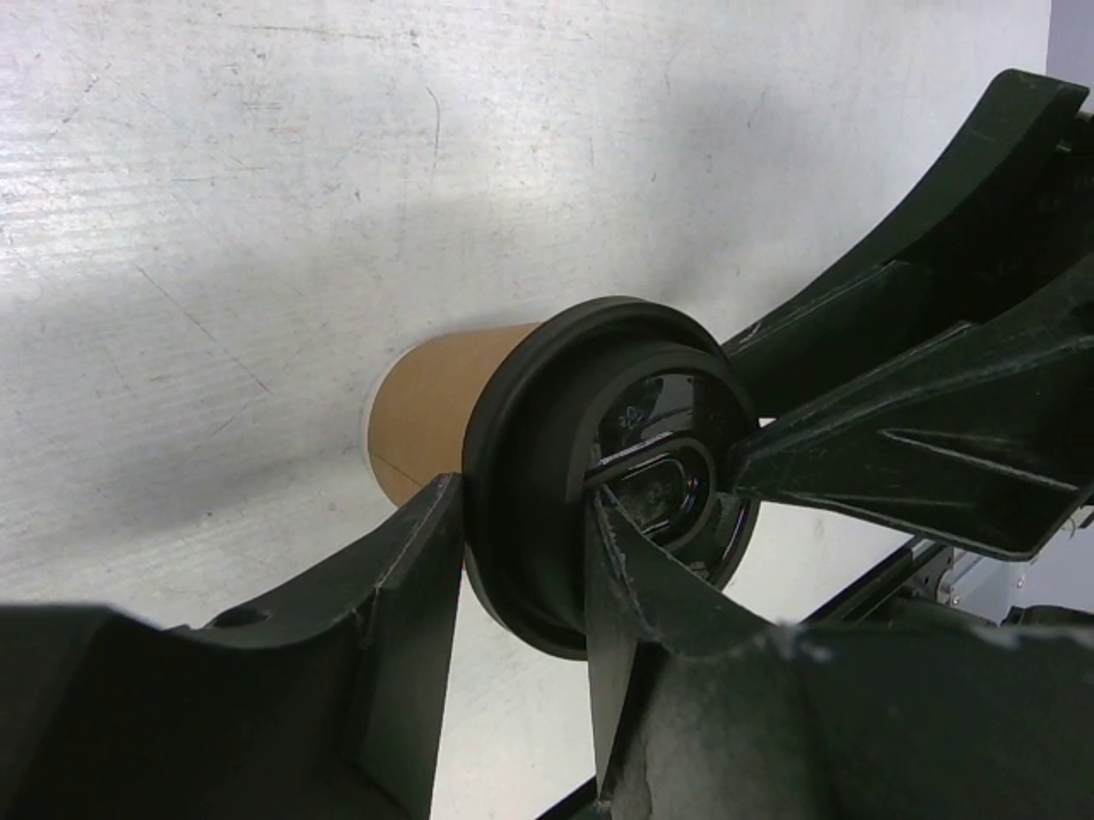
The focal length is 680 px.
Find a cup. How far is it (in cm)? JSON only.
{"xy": [436, 410], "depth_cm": 18.6}
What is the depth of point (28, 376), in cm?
16.5
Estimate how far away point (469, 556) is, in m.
0.15
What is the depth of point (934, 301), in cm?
18.9
